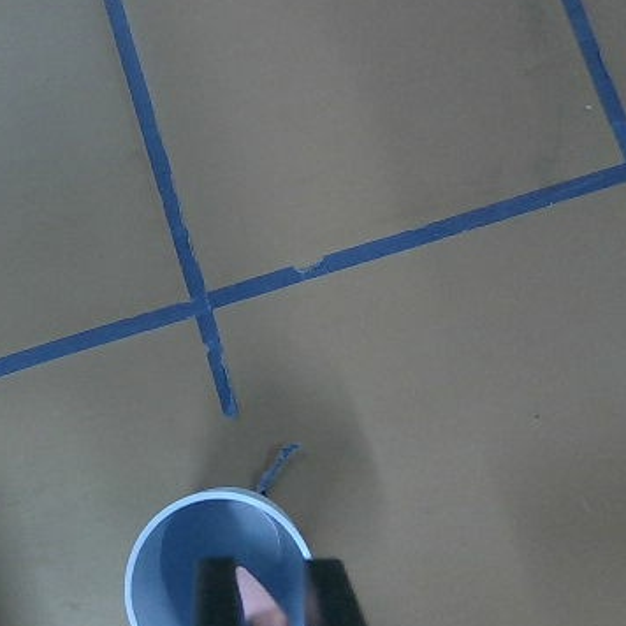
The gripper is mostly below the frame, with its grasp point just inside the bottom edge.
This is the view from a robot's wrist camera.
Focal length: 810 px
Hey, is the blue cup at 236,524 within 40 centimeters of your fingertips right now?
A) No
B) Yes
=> B
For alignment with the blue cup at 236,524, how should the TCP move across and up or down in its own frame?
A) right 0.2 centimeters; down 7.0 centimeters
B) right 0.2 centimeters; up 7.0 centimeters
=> A
